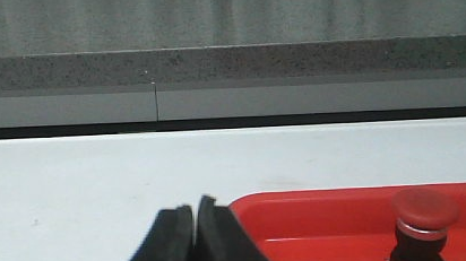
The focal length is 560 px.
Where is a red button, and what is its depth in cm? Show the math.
Position in the image: (424, 208)
Edge pixels: (395, 209), (458, 209)
Apparent size = 458 − 395 = 63 px
Physical size ≈ 3.6 cm
Depth = focal length × physical size / apparent size = 560 × 3.6 / 63 = 32.0 cm
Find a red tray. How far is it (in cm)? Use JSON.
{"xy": [329, 241], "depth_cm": 43.1}
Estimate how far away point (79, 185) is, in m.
0.528
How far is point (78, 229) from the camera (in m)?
0.464
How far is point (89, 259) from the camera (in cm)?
42.8
